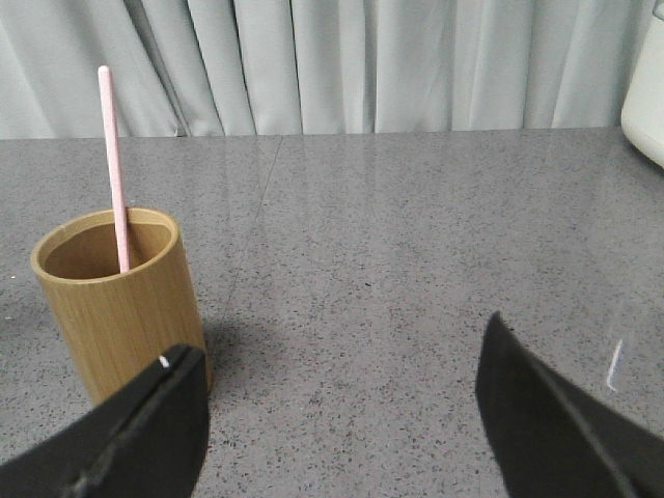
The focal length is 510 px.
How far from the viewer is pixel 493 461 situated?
0.315 metres

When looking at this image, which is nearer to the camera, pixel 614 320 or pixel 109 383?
pixel 109 383

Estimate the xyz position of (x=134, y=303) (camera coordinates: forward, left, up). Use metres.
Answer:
(0.283, 0.107, -0.037)

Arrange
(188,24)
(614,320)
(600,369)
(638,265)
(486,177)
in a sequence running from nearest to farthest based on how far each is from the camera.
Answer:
(600,369), (614,320), (638,265), (486,177), (188,24)

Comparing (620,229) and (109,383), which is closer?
(109,383)

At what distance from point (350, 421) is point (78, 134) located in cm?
66.7

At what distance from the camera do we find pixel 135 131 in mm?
789

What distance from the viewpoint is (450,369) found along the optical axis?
1.235ft

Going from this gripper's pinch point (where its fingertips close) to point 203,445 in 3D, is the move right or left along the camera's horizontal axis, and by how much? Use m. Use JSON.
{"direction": "left", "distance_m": 0.030}

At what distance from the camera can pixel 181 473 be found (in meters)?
0.100

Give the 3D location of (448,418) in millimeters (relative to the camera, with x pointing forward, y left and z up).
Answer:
(341, -80, -121)

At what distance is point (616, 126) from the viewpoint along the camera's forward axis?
2.436ft

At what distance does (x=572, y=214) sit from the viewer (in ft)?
1.808

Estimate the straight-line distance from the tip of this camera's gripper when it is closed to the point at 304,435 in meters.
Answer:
0.240

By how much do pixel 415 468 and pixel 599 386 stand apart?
0.485ft

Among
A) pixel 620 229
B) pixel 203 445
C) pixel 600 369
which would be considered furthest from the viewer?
pixel 620 229

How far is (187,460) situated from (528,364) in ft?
0.226

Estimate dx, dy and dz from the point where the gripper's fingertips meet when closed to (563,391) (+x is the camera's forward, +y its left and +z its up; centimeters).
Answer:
(-3.1, -3.6, 0.6)

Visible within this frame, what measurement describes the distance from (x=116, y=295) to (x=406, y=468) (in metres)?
0.198

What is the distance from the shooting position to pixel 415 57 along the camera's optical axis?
0.708 meters

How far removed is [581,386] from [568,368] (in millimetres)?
16

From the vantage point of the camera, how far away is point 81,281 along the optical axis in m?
0.270

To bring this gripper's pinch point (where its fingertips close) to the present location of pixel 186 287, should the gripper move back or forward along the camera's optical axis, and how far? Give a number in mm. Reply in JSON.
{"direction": "forward", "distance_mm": 199}

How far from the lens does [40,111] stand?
2.548ft

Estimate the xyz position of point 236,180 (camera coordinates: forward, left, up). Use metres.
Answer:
(0.654, 0.119, 0.073)

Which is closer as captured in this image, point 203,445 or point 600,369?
point 203,445

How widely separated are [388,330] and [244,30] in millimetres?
482
